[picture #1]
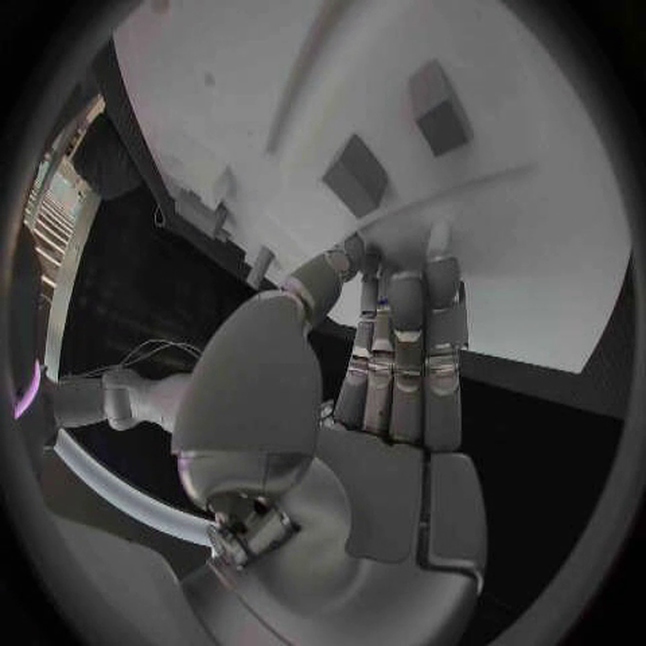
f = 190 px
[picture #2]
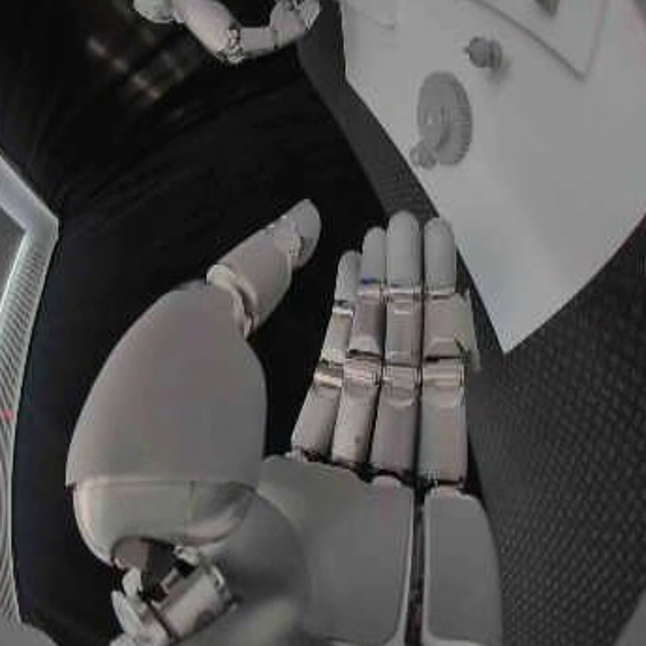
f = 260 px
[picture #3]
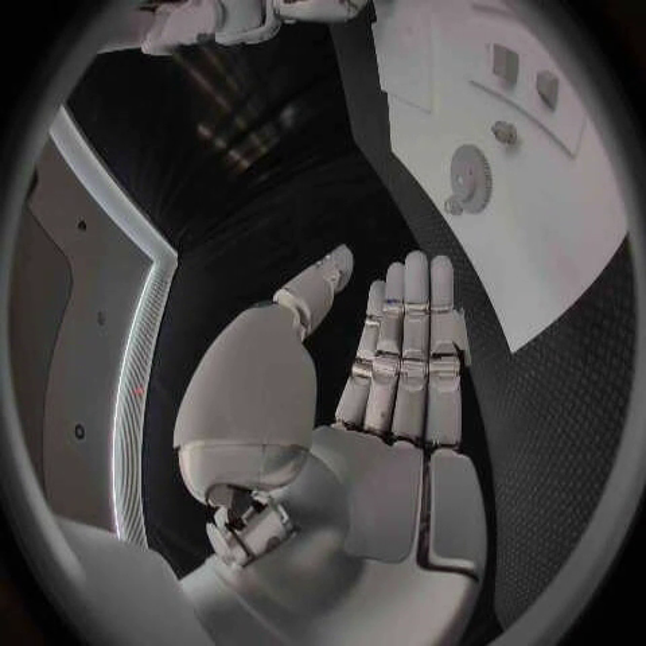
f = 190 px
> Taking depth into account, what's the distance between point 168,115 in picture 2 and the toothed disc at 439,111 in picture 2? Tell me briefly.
Roughly 174.5 cm.
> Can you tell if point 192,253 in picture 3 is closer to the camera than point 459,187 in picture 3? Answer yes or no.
No.
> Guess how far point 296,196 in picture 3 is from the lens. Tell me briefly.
Close to 144.6 cm.
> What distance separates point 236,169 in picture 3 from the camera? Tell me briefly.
Estimated at 122.3 cm.
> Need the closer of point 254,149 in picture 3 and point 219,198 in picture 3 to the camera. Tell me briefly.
Closer: point 254,149 in picture 3
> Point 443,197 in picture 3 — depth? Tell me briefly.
Around 21.1 cm.
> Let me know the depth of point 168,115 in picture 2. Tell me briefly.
Maybe 120.0 cm.
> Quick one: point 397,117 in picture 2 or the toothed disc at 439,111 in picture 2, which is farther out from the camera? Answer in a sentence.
Point 397,117 in picture 2 sits farther back.
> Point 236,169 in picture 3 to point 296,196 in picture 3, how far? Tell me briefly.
Close to 56.6 cm.
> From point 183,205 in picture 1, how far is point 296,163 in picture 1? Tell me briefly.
~16.2 cm
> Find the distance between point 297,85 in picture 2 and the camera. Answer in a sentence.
Point 297,85 in picture 2 sits about 147.5 cm away.
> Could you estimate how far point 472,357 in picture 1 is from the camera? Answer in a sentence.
Point 472,357 in picture 1 sits about 17.3 cm away.
